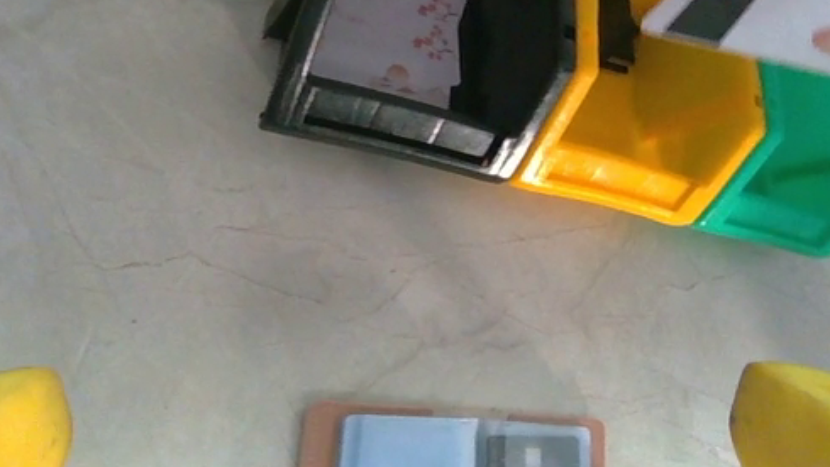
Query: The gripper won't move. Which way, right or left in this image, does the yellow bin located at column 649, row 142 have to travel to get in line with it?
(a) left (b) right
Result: (a) left
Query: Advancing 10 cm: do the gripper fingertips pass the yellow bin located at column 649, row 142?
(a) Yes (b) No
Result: (b) No
